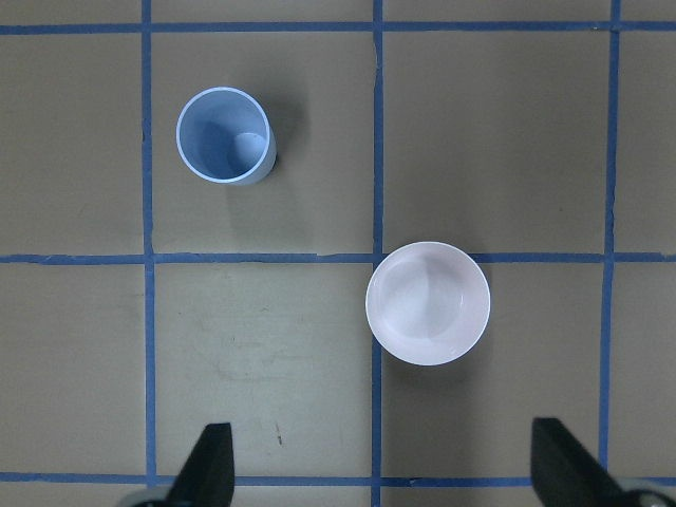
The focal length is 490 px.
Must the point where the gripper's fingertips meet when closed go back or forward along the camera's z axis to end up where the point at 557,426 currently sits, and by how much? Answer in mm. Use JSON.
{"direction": "back", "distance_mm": 23}

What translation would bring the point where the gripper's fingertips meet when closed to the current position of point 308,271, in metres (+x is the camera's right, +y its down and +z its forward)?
(-0.046, -0.040, 0.354)

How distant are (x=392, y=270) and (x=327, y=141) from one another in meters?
0.151

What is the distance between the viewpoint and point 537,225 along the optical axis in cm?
51.0

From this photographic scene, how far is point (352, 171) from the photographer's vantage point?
51.0cm

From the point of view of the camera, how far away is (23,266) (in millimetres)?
517

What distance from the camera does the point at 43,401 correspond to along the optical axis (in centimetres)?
52.3

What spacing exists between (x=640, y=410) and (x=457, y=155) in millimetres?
331

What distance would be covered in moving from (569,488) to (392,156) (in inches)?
16.52

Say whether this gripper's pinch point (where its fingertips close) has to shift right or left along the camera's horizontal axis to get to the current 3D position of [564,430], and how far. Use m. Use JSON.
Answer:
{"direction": "right", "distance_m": 0.049}

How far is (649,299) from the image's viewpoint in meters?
0.511

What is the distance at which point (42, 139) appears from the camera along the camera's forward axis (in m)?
0.512

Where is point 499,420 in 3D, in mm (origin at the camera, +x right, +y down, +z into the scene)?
(167, 175, 518)

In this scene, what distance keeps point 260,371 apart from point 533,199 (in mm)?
338

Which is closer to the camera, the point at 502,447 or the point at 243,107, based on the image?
the point at 243,107

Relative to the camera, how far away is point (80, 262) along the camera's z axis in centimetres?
51.6

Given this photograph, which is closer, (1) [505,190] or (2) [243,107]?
(2) [243,107]

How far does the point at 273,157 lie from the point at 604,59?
35.5cm

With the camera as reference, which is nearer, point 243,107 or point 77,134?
point 243,107

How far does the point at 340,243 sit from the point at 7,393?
0.391 metres

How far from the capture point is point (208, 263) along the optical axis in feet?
1.691

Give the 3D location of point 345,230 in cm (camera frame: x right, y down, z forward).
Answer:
(0.5, -2.6, 51.2)

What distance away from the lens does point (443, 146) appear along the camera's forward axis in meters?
0.508

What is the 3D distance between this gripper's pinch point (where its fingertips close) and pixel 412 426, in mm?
385

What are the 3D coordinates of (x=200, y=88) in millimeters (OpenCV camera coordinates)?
(-146, -174, 509)
